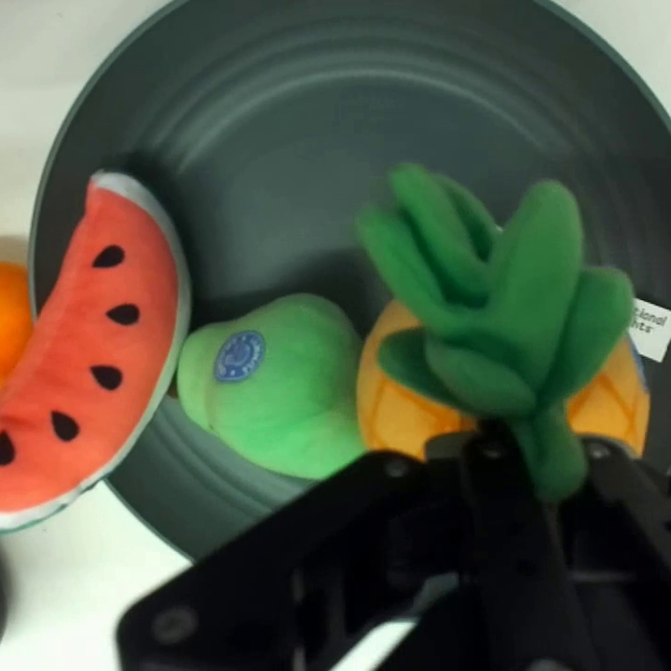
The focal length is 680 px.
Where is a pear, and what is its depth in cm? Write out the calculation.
Location: (275, 390)
Edge pixels: (267, 304), (272, 470)
Span in pixels = √((272 - 267)² + (470 - 304)²) = 166 px
True span ≈ 6.0 cm
Distance = focal length × true span / span in pixels = 680 × 6.0 / 166 = 24.6 cm
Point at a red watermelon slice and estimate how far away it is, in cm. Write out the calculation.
Location: (80, 362)
Edge pixels: (26, 347), (152, 415)
Span in pixels = √((152 - 26)² + (415 - 347)²) = 143 px
True span ≈ 4.9 cm
Distance = focal length × true span / span in pixels = 680 × 4.9 / 143 = 23.3 cm
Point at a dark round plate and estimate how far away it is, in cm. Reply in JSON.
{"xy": [331, 168], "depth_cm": 25.4}
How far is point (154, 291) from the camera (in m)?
0.239
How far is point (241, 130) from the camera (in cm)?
25.1
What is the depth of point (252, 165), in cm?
25.7
